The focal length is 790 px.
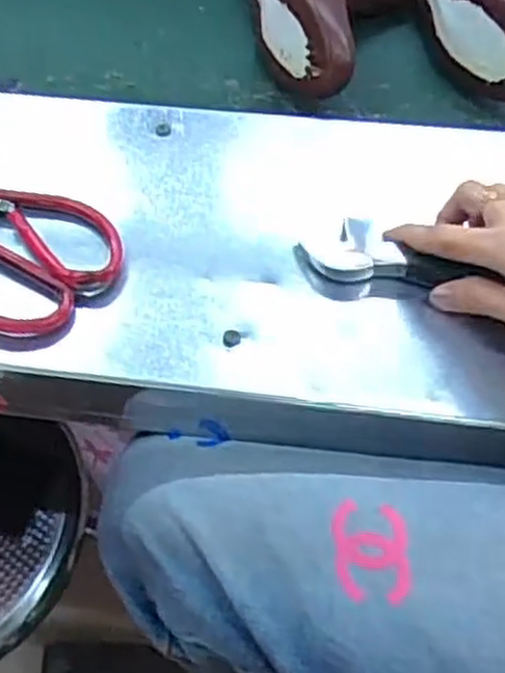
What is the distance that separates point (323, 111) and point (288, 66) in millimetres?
45

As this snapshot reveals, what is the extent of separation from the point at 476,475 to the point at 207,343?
170 millimetres

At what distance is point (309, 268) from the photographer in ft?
1.643

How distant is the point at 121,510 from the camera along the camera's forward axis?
18.82 inches

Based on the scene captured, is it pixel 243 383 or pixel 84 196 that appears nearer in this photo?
pixel 243 383

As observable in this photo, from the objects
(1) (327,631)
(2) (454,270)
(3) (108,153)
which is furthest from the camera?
(3) (108,153)

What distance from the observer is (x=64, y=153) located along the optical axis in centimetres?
53.7

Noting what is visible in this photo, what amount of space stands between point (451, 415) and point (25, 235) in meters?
0.283

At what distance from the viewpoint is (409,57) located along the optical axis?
26.34 inches

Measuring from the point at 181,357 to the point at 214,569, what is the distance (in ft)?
0.390

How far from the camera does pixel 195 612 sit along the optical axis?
45.6 centimetres

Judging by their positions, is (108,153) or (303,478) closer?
(303,478)

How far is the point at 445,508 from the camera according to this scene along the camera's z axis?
44.8cm

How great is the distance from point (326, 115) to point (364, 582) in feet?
1.101

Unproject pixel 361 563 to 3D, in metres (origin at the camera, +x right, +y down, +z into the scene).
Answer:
(0.056, 0.119, 0.435)

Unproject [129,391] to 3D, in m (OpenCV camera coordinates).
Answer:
(-0.072, 0.031, 0.458)

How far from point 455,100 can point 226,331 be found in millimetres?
303

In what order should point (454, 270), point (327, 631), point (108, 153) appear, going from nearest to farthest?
point (327, 631), point (454, 270), point (108, 153)

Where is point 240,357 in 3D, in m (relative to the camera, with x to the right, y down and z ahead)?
(-0.007, 0.012, 0.461)

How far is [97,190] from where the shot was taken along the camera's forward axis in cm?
51.9

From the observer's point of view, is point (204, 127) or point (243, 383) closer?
point (243, 383)

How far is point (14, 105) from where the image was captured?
1.835 feet

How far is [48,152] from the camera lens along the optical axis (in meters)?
0.535
